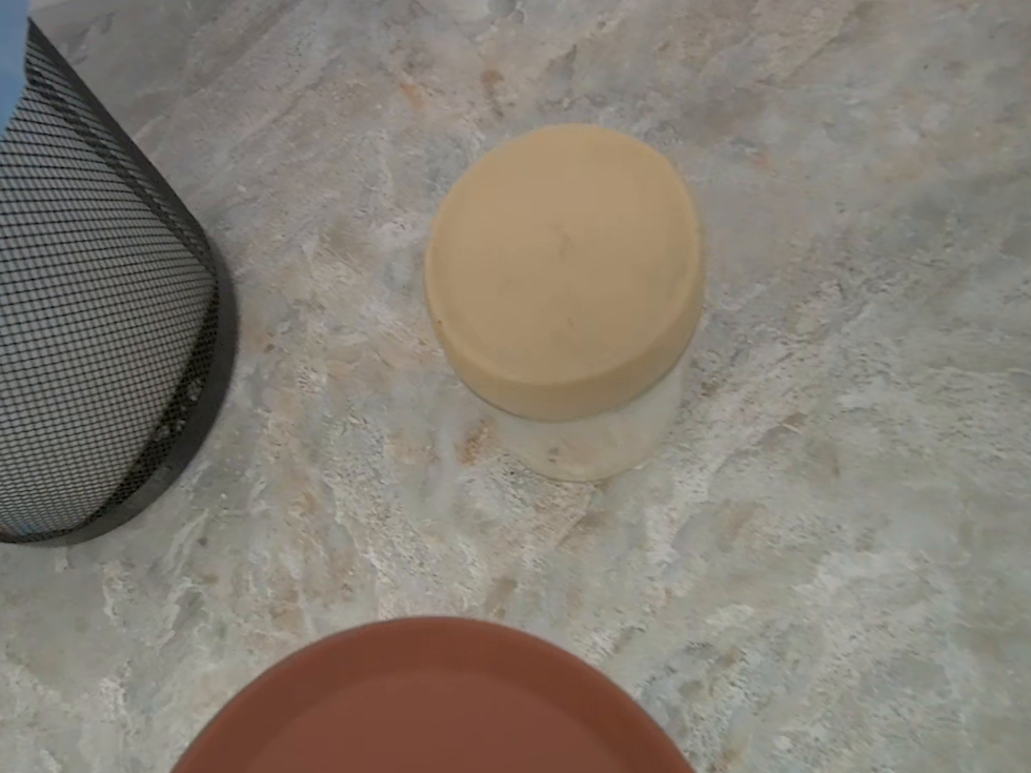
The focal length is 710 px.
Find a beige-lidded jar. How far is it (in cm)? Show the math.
Pixel: (564, 244)
Opposite edges: (427, 302), (702, 302)
Size in the image = 702 - 427 = 275 px
Real size ~ 7.8 cm
Distance from the camera = focal length * real size / size in the image = 710 * 7.8 / 275 = 20.1 cm
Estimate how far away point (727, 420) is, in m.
0.292
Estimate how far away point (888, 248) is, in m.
0.295
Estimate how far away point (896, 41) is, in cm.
32.1
